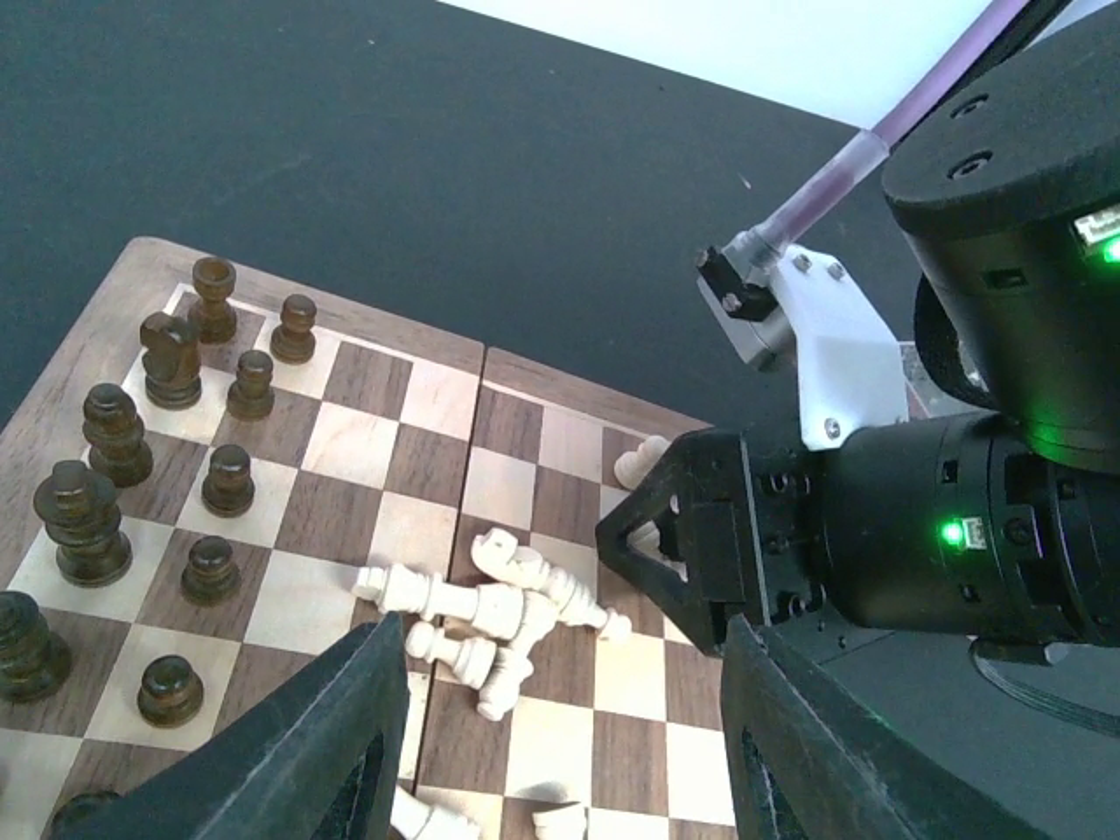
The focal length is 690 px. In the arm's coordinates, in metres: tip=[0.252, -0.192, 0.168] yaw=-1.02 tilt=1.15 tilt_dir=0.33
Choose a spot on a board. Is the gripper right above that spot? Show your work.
Board: pixel (413, 438)
Going straight down, the gripper lands at: (341, 811)
Gap right in the image ≈ -0.003 m
Gap up in the image ≈ 0.124 m
Image right, in the arm's axes = (cos(yaw), sin(yaw)) = (cos(-1.02), sin(-1.02)) = (0.523, -0.852)
Image up, in the arm's axes = (-sin(yaw), cos(yaw)) = (0.852, 0.523)
Move = gap right × image right + gap up × image up = -0.003 × (0.523, -0.852) + 0.124 × (0.852, 0.523) = (0.104, 0.067) m
Goal = tip + move = (0.252, -0.192) + (0.104, 0.067) = (0.356, -0.125) m
Distance to move = √(0.104² + 0.067²) = 0.124 m
Lined up (within 0.02 m)? 0.124 ≥ 0.02, so no
